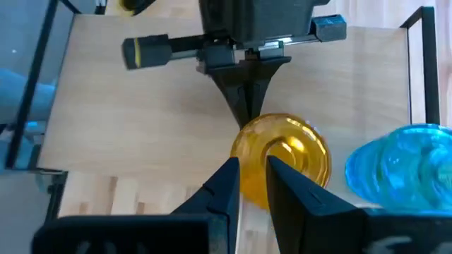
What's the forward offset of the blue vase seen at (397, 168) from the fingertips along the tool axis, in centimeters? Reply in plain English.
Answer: Ignoring sideways offset, the blue vase seen at (397, 168) is ahead of the fingertips along the gripper's pointing direction by 4.2 cm.
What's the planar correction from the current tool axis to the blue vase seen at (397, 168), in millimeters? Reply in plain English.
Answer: The in-plane displacement from the gripper axis to the blue vase seen at (397, 168) amounts to 105 mm right and 26 mm down.
